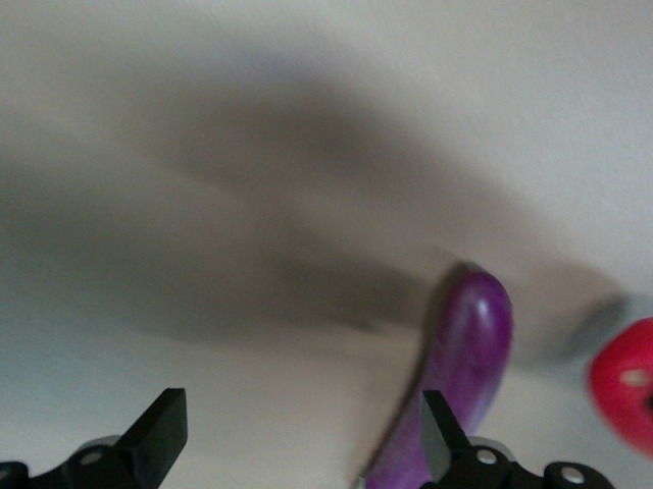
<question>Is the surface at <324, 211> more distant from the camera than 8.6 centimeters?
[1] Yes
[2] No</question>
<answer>[1]</answer>
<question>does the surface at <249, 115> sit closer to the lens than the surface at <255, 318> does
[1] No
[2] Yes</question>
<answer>[2]</answer>
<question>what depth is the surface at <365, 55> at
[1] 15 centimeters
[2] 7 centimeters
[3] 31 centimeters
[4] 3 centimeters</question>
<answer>[1]</answer>
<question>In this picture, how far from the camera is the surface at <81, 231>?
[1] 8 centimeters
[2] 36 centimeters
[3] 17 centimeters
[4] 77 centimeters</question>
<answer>[3]</answer>
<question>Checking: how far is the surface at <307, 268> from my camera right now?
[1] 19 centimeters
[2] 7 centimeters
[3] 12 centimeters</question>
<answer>[1]</answer>
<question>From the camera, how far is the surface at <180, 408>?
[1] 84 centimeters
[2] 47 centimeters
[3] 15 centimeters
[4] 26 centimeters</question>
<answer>[3]</answer>
